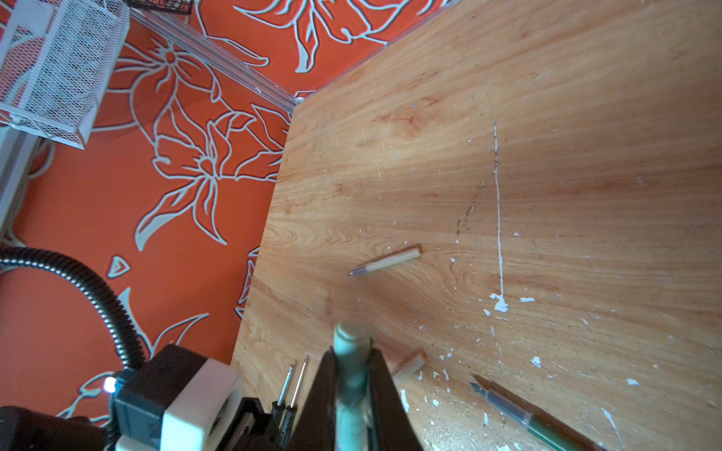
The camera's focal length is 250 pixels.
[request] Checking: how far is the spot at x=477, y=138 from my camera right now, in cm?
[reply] Approx. 27.9 cm
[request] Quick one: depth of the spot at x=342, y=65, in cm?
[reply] Approx. 56.0 cm
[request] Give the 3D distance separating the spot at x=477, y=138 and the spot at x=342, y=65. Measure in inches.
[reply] Approx. 15.8 in
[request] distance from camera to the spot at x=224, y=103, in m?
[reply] Approx. 0.637 m
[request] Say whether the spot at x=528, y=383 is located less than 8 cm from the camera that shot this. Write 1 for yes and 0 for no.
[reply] 0
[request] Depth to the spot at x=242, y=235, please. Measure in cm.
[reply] Approx. 66.7 cm
